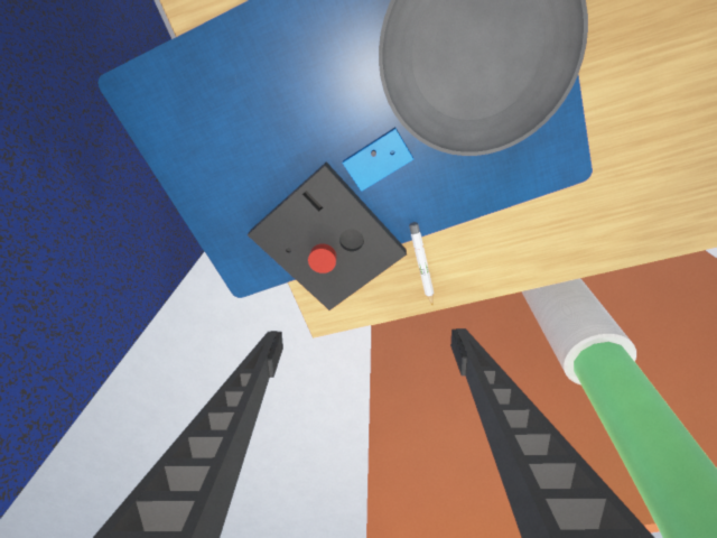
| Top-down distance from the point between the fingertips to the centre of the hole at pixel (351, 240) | 4.3 inches |
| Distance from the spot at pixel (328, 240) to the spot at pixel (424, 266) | 4.6 inches |
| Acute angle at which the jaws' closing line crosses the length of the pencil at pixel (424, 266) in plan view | 76° |
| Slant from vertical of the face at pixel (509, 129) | 61° |
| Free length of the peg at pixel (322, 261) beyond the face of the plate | 0.5 inches |
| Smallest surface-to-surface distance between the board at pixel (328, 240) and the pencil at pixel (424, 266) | 0.4 inches |
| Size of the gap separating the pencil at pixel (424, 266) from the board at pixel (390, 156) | 2.5 inches |
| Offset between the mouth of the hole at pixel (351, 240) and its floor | 0.3 inches |
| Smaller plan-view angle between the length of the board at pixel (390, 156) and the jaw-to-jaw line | 32° |
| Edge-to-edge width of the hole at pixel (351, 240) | 1.1 inches |
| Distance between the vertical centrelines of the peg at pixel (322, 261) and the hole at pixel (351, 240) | 1.5 inches |
